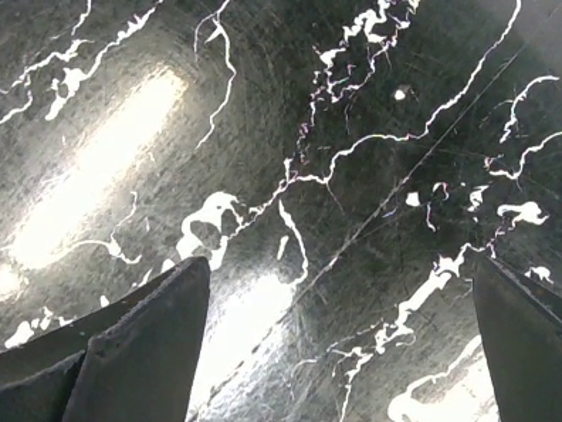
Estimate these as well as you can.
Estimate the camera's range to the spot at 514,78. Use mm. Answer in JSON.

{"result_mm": 248}

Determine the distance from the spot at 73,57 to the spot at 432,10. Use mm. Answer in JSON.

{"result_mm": 166}

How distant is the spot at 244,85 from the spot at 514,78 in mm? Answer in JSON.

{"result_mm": 126}

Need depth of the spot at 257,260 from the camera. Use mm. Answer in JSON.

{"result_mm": 264}

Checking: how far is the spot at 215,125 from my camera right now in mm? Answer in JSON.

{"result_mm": 261}

